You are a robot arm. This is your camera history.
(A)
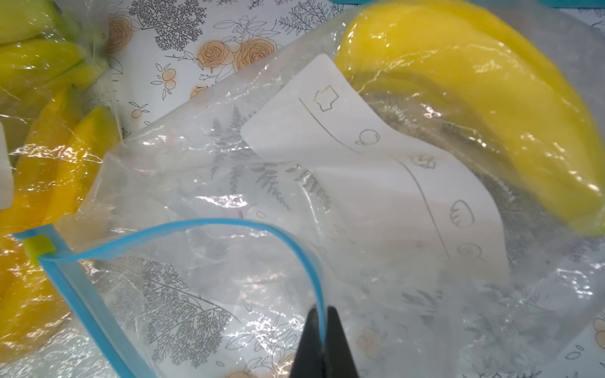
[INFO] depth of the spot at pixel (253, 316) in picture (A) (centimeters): 18.5
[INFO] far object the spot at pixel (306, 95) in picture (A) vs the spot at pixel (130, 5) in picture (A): spot at pixel (130, 5) in picture (A)
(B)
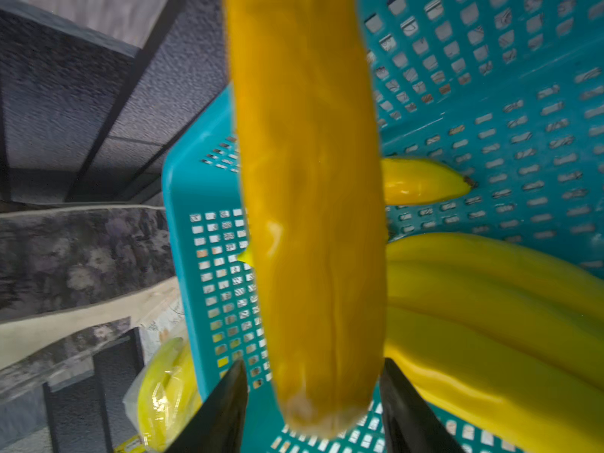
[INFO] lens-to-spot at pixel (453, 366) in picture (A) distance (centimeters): 16.1
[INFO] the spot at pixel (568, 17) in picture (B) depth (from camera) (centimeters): 11.6
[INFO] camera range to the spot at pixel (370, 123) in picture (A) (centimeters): 13.6
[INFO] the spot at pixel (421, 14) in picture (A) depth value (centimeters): 13.2
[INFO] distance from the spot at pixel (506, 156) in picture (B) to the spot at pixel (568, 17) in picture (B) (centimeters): 6.3
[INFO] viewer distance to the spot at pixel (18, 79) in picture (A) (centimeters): 19.3
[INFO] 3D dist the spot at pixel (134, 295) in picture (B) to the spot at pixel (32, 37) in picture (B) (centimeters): 30.8
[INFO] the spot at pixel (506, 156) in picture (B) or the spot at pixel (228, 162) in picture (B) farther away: spot at pixel (228, 162) in picture (B)
